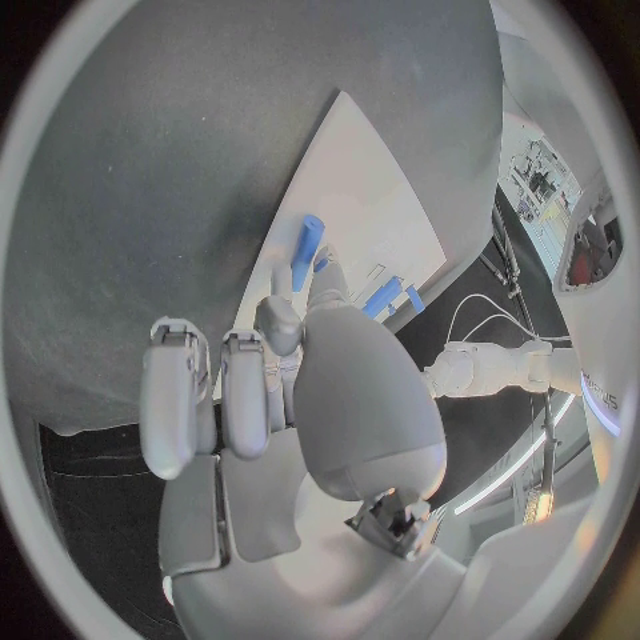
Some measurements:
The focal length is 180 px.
Operator: For the log: distance between the spot at pixel (x=332, y=220) and the spot at pixel (x=372, y=168)? Measure in metres.
Robot: approx. 0.041 m
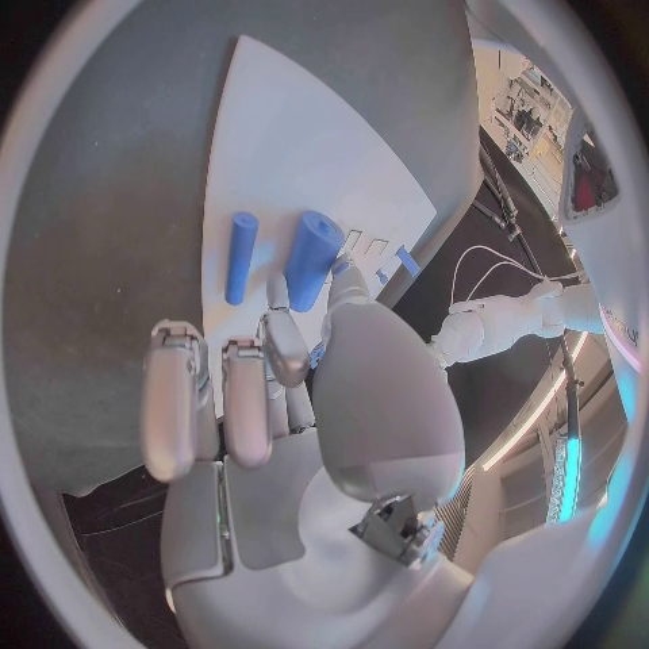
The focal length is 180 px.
Operator: For the log: distance between the spot at pixel (x=225, y=149) and the spot at pixel (x=422, y=241)? Measure in metres.
Robot: approx. 0.428 m
